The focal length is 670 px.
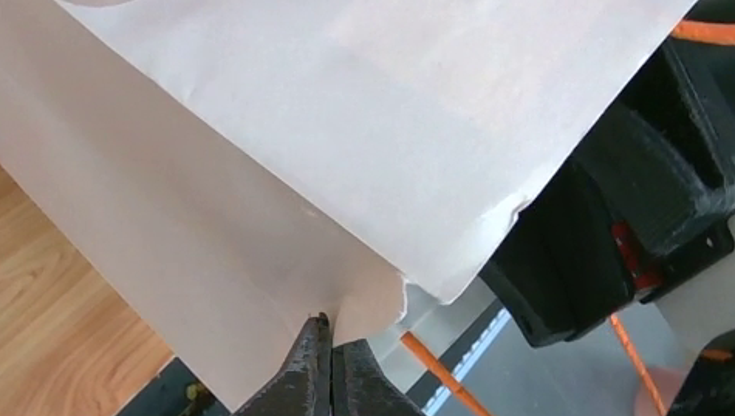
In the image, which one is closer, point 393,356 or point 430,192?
point 430,192

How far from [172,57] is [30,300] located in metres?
0.22

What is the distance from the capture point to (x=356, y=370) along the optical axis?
0.11m

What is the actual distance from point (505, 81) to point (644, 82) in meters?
0.03

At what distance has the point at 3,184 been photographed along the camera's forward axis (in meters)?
0.30

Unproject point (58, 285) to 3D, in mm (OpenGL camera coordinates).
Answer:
(-149, -37, -312)

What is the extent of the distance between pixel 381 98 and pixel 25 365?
25.7cm

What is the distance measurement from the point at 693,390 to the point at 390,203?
0.338 ft

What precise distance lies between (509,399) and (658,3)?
1.345 feet

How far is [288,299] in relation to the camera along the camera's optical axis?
0.15m

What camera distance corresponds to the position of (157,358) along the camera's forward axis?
1.117ft

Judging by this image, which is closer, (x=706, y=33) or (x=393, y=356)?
(x=706, y=33)

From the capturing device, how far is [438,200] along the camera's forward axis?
0.12 metres

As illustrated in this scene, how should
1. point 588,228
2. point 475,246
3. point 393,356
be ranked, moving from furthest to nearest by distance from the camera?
1. point 393,356
2. point 588,228
3. point 475,246

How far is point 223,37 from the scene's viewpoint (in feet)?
0.44

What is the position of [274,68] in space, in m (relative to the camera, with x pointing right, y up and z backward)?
(-0.018, 0.027, -0.130)

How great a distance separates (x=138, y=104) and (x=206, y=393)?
26.9 cm

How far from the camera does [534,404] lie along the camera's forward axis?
1.696 ft

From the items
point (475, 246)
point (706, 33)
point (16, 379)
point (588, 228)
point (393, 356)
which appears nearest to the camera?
point (475, 246)

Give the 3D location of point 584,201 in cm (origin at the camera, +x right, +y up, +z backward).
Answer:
(6.2, 0.1, -19.5)

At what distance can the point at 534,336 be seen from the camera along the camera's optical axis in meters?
0.23

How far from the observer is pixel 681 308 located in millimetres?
185

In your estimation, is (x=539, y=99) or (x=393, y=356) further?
(x=393, y=356)
